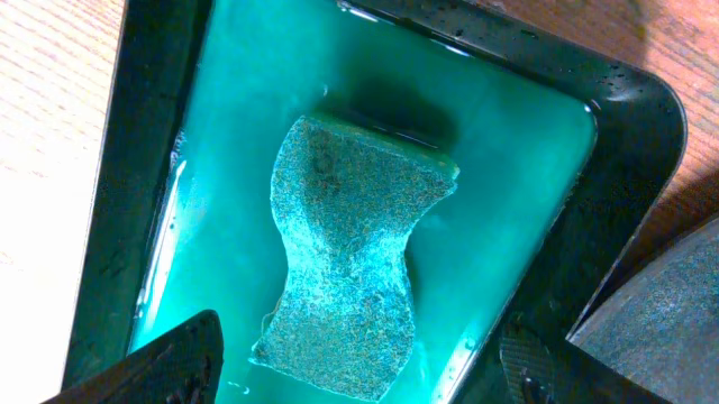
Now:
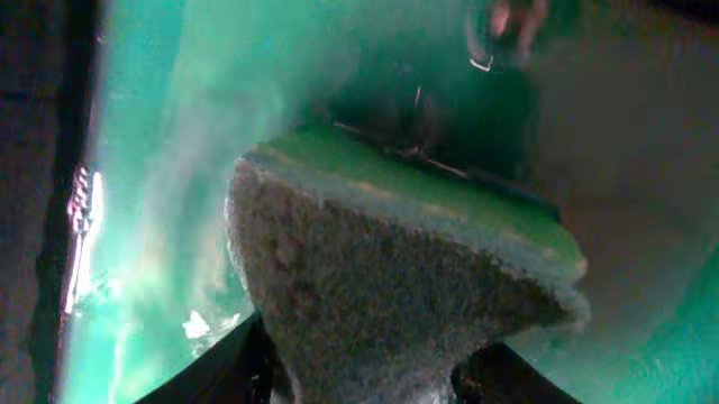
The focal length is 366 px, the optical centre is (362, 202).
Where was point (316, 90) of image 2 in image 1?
[312, 92]
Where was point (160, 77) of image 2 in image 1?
[230, 85]
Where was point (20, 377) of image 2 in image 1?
[135, 260]
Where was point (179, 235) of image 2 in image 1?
[234, 172]
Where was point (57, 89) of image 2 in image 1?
[178, 90]
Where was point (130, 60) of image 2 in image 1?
[215, 75]
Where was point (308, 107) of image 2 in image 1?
[308, 101]
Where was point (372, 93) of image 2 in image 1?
[340, 94]
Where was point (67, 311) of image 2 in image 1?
[160, 222]
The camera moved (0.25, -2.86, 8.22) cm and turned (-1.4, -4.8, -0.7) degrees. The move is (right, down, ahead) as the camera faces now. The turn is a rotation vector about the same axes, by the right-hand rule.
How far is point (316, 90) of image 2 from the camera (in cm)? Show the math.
Match in image 1: (312, 92)
Lens distortion: small
Corrected for the turn = (312, 92) rotated by (1.4, 4.8, 0.7) degrees = (344, 83)
Parallax in x = 344 − 316 = 28 px
Pixels from centre = 344 − 362 = -18 px
Depth = (focal length × move right − pixels from centre × move ahead) / parallax = (366 × 0.25 − (-18) × 8.22) / 28 = (91.5 − (-147.96)) / 28 = 239.46 / 28 = 8.6 cm
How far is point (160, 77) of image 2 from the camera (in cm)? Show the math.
Match in image 1: (230, 85)
Lens distortion: small
Corrected for the turn = (230, 85) rotated by (1.4, 4.8, 0.7) degrees = (264, 77)
Parallax in x = 264 − 160 = 104 px
Pixels from centre = 264 − 362 = -98 px
Depth = (focal length × move right − pixels from centre × move ahead) / parallax = (366 × 0.25 − (-98) × 8.22) / 104 = (91.5 − (-805.56)) / 104 = 897.06 / 104 = 8.6 cm
